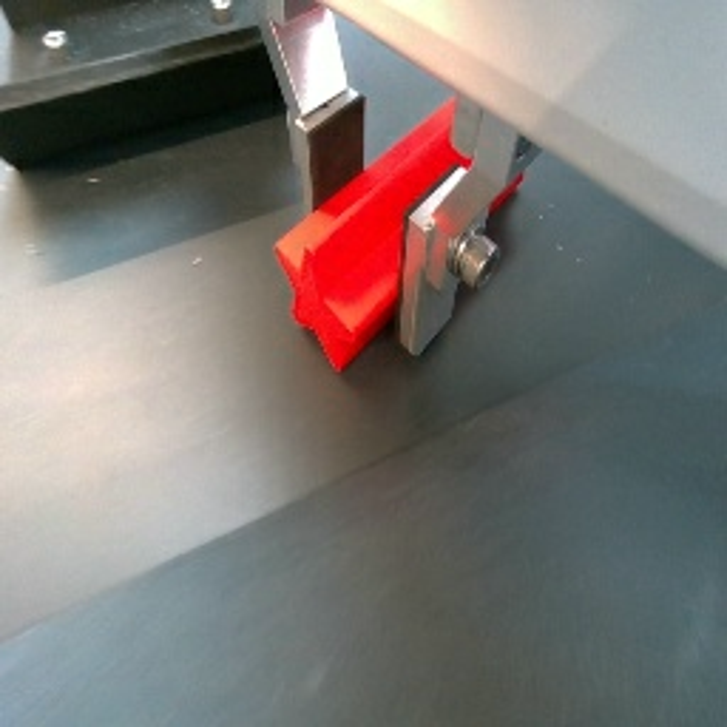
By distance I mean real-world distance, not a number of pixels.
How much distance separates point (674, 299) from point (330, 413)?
0.13 m

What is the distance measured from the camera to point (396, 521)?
0.10 meters

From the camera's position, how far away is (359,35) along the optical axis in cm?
22.4

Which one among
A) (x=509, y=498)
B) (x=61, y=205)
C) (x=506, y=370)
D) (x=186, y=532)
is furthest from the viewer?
(x=61, y=205)

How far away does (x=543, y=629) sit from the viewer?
2.54 inches

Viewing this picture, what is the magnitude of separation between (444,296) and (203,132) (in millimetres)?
124

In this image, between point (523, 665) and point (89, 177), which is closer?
point (523, 665)

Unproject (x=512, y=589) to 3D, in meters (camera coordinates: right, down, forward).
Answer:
(0.026, 0.028, 0.072)

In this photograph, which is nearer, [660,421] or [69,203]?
[660,421]

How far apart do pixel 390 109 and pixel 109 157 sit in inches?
4.77

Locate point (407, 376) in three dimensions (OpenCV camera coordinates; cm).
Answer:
(1.7, 0.3, 14.2)

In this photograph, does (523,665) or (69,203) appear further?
(69,203)

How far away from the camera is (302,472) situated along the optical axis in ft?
0.42

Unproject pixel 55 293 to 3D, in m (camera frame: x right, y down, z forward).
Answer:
(-0.105, -0.018, 0.153)

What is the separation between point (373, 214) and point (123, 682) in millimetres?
109

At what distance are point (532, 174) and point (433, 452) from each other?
0.12 meters

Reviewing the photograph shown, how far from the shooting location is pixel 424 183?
15.2cm

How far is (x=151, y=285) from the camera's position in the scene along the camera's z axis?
0.16 meters

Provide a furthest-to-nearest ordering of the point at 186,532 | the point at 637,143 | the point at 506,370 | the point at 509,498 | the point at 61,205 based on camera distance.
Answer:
1. the point at 61,205
2. the point at 506,370
3. the point at 186,532
4. the point at 509,498
5. the point at 637,143

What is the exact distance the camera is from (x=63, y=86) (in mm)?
144

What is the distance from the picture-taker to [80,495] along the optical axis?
0.12 m

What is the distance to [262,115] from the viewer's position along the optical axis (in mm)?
196

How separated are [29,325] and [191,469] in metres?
0.07
